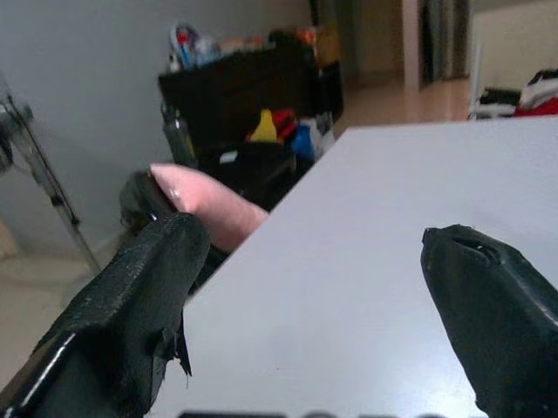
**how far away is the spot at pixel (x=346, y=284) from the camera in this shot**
31.0 cm

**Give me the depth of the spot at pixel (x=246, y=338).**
27.3 cm

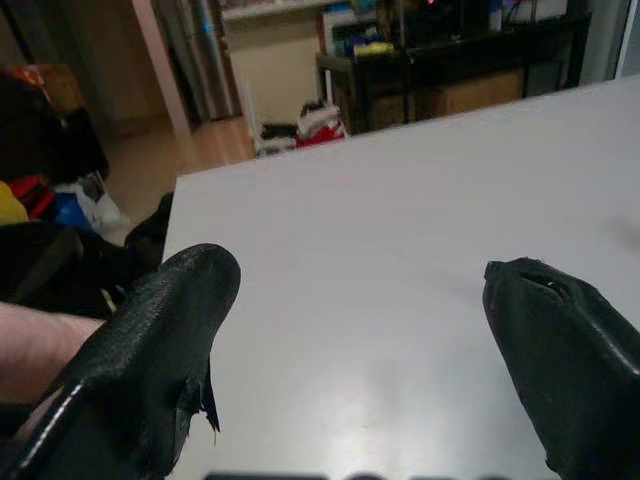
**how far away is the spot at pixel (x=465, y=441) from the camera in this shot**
20.9 cm

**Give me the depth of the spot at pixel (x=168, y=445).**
7.0 cm

